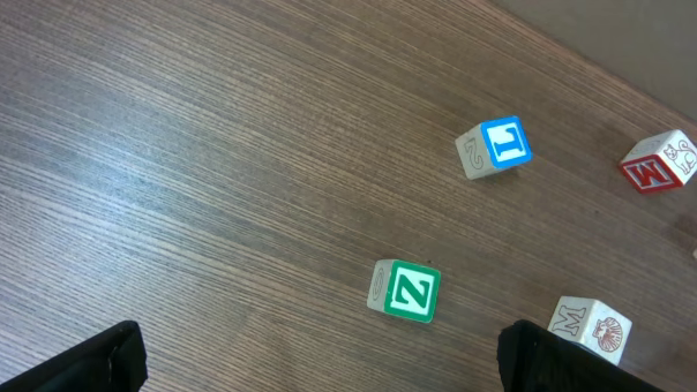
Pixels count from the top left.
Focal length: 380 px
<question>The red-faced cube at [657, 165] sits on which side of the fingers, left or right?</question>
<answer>Right</answer>
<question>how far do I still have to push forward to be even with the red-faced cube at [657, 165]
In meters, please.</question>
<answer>Roughly 0.182 m</answer>
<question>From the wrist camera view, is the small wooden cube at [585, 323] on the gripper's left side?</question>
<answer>No</answer>
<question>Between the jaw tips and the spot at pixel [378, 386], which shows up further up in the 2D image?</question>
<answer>The jaw tips</answer>
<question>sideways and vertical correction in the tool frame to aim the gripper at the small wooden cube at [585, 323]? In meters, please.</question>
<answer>Right 0.160 m and down 0.093 m</answer>
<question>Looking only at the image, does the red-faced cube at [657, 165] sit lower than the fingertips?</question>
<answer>No</answer>
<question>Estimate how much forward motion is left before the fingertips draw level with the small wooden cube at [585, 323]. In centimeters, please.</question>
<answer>Roughly 10.5 cm</answer>
